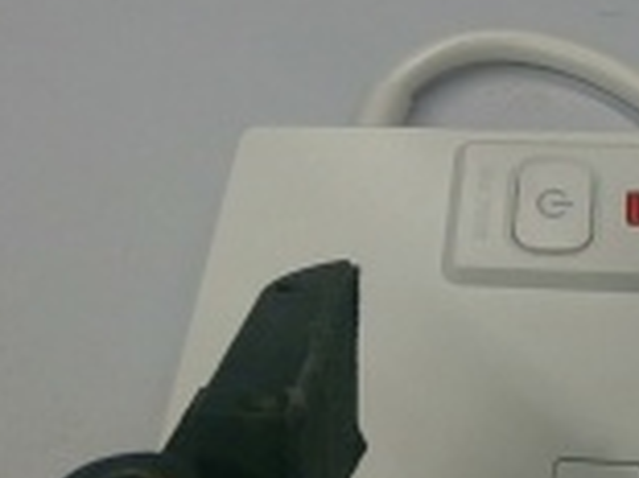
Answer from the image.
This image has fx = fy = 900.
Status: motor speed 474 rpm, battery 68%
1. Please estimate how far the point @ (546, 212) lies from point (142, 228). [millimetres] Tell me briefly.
I get 92mm.
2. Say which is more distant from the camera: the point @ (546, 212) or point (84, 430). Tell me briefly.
Point (84, 430) is farther.
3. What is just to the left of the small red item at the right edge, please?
A button with rounded corners
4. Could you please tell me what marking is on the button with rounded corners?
It has a power symbol, a broken circle with a short line.
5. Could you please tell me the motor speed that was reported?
The reported motor speed is 474 rpm.
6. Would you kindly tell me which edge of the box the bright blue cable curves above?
The top edge, but the cable is off-white, not blue.
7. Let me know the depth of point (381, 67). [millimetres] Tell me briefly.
Roughly 210mm.
